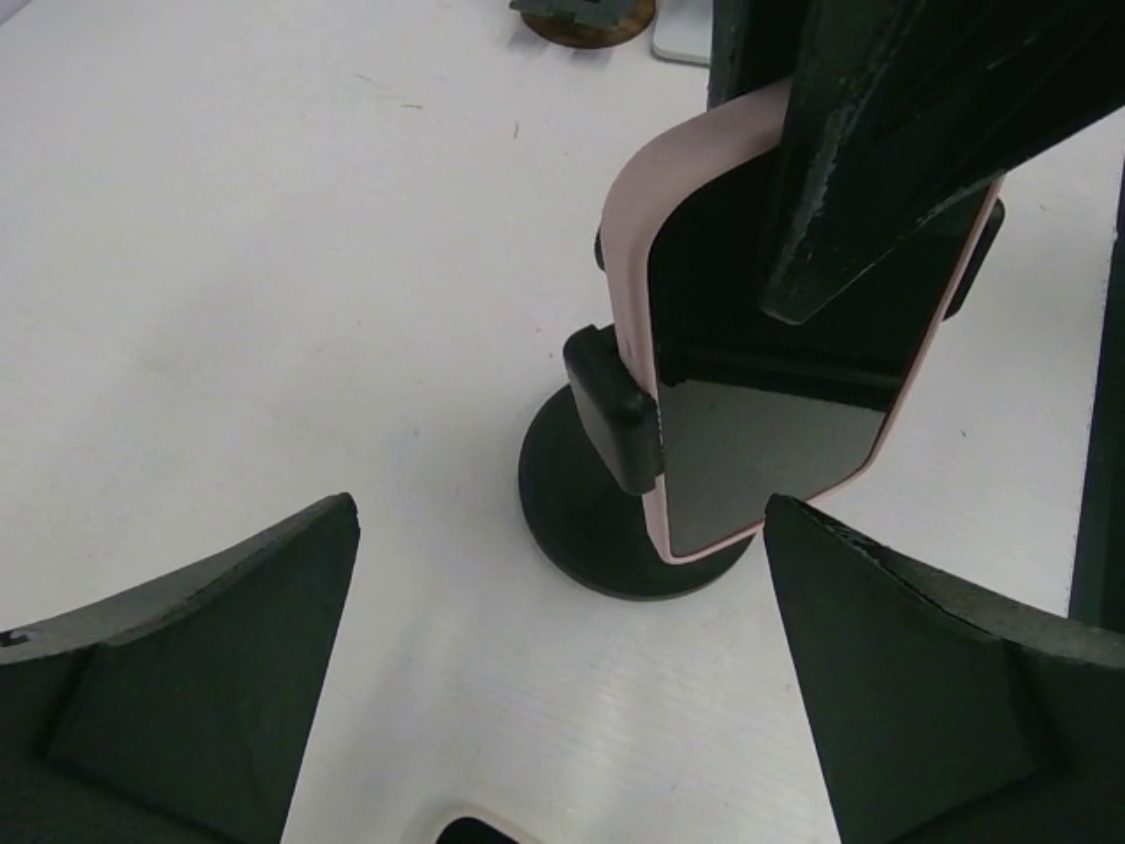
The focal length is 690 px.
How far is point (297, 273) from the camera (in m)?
0.368
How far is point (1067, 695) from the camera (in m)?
0.060
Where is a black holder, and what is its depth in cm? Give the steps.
Pixel: (595, 540)
Edge pixels: (550, 399), (678, 594)
Apparent size = √((678 - 550)² + (594 - 399)²) = 233 px
Real size ≈ 10.6 cm
Distance from the camera = focal length × real size / apparent size = 690 × 10.6 / 233 = 31.4 cm
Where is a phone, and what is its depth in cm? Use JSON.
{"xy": [770, 405], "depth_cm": 15.1}
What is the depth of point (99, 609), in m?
0.087
